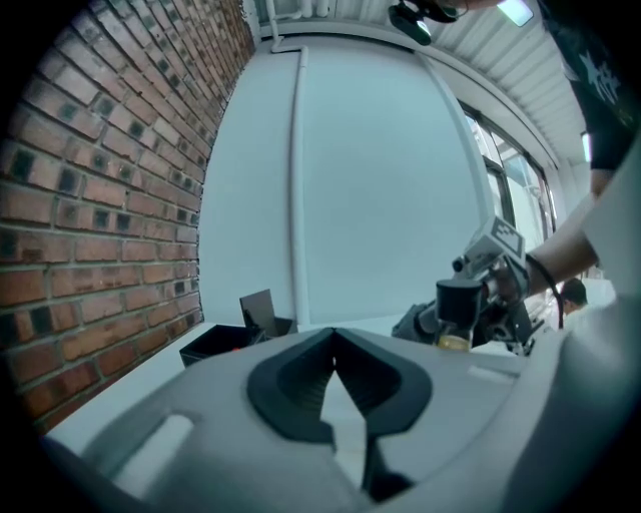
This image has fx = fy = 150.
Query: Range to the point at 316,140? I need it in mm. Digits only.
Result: 502
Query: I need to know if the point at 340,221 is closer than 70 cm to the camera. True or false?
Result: true
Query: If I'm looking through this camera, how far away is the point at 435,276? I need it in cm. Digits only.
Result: 51
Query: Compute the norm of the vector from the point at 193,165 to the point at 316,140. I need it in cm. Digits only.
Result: 47
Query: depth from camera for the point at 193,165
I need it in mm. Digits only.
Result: 403
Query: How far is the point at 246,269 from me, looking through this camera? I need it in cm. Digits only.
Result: 48
